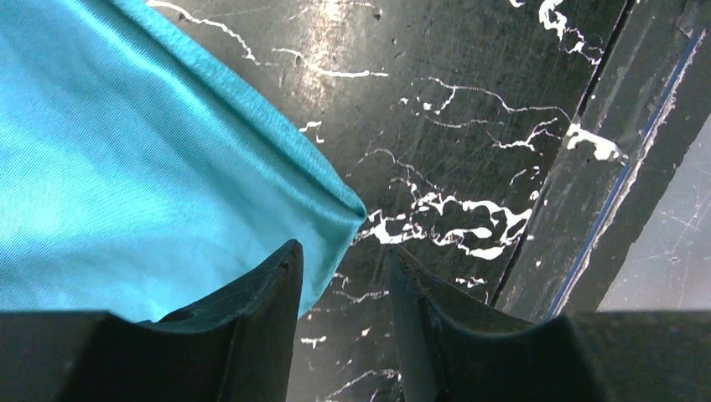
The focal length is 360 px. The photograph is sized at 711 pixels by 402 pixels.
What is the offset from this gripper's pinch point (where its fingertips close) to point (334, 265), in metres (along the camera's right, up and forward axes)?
(-0.005, -0.016, 0.051)

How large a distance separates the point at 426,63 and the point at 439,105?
23 millimetres

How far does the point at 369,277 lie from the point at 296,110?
0.108m

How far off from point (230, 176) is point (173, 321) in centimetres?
9.9

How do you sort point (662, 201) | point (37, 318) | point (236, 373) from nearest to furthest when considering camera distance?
point (37, 318) → point (236, 373) → point (662, 201)

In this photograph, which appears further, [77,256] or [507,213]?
[507,213]

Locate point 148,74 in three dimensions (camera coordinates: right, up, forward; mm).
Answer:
(-75, 48, 134)

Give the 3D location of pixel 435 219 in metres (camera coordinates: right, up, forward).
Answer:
(0.052, -0.009, 0.217)

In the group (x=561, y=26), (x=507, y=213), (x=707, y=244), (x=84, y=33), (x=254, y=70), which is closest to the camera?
(x=84, y=33)

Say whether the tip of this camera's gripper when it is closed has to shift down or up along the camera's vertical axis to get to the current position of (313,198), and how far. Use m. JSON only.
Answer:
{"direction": "up", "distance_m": 0.021}

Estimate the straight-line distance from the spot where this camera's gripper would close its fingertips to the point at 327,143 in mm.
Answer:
54

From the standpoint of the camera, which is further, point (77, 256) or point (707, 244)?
point (707, 244)

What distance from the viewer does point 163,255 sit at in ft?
0.552

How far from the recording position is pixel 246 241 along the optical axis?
7.00 inches

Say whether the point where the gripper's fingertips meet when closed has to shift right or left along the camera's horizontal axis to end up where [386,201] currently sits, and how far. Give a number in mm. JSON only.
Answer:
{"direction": "right", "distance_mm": 23}

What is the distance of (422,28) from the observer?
0.547ft

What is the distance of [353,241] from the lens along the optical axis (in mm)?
203

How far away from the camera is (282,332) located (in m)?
0.102

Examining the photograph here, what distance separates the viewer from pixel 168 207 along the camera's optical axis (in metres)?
0.158

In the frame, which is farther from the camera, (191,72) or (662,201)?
(662,201)

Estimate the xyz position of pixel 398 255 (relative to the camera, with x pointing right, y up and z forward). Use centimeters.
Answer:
(1.7, -1.8, 12.4)

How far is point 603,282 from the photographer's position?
30.8cm

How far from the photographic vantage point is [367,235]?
205 millimetres

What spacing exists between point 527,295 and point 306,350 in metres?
0.175

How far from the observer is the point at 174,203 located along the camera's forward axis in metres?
0.158

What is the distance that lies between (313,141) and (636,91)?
214 millimetres

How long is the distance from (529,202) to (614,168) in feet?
0.245
